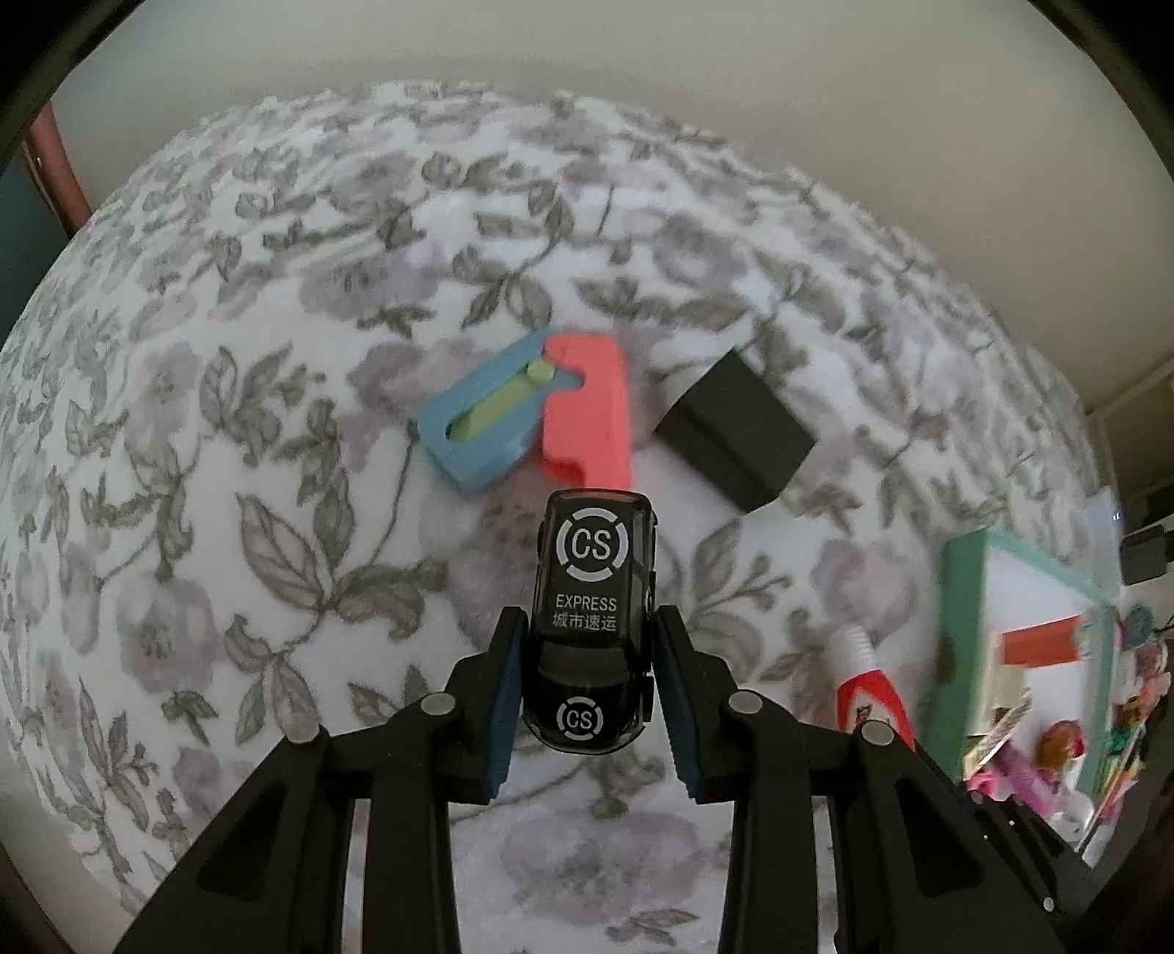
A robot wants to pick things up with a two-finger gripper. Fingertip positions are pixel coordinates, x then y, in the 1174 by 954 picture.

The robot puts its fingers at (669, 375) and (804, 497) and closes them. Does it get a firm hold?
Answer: Yes

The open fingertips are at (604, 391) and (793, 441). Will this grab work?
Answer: No

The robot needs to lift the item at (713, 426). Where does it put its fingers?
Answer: [[666, 381], [795, 505]]

